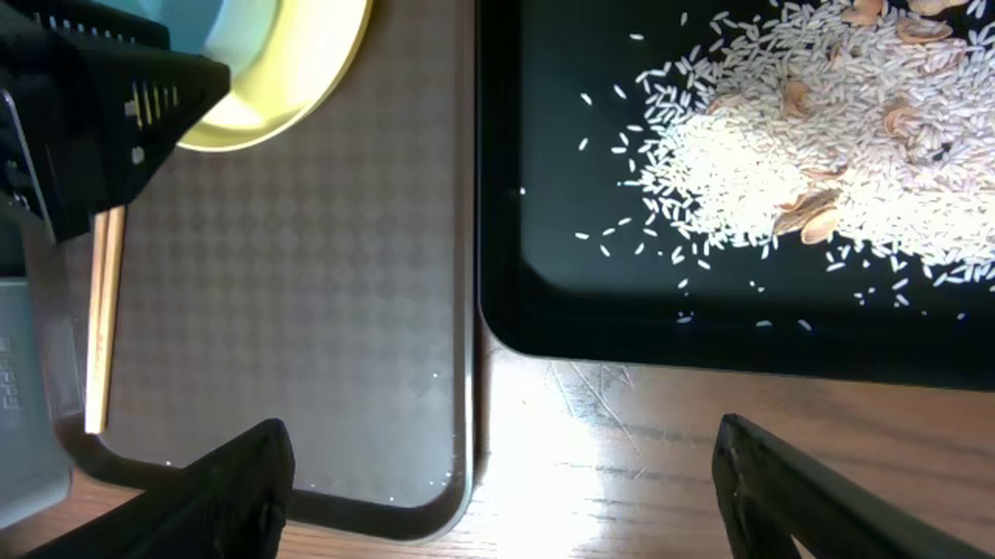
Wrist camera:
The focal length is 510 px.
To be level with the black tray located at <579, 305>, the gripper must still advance 15 cm.
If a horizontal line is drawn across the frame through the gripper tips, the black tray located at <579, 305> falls above it.
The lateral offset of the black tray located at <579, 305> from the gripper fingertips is 4 cm to the right.
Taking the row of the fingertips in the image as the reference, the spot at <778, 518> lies below it.
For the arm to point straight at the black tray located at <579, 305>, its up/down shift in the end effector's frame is 5 cm down.
